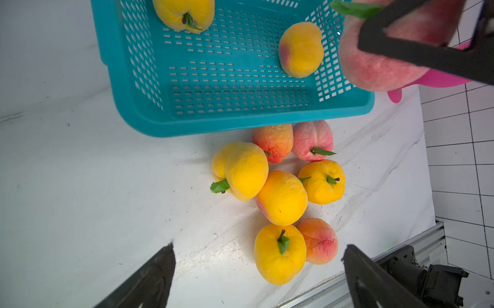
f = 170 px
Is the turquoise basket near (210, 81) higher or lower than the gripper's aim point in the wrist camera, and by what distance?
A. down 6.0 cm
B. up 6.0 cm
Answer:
B
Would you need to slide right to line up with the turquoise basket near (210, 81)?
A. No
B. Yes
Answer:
A
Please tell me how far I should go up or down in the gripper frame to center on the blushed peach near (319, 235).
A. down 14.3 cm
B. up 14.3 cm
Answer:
A
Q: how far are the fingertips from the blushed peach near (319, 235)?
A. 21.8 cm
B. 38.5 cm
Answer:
A
